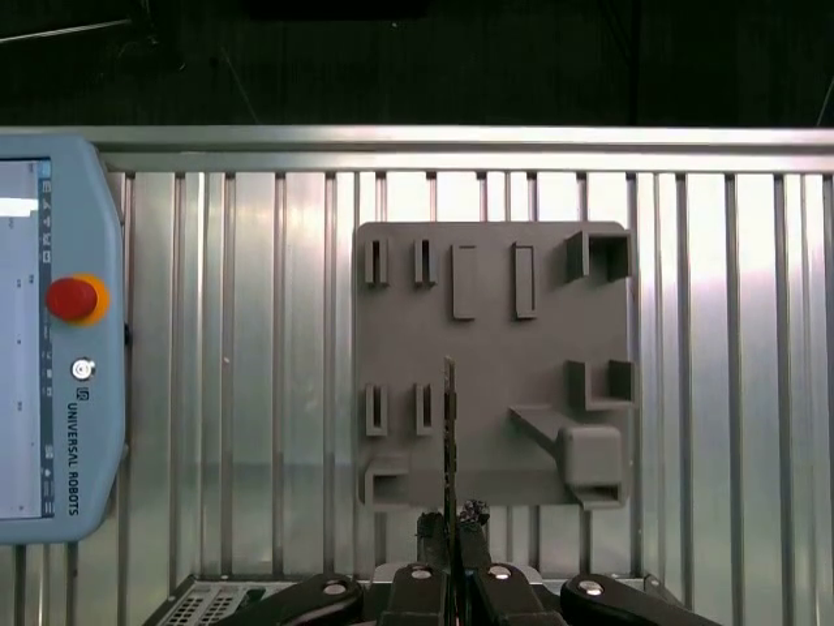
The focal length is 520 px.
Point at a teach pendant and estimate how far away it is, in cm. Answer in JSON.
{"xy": [52, 339], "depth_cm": 36.6}
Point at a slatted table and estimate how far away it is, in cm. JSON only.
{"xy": [236, 393], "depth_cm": 39.8}
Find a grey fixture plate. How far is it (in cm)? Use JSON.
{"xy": [495, 378], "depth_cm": 39.4}
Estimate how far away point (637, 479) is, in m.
0.399
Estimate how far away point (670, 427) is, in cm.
40.0
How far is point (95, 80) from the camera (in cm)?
120.0
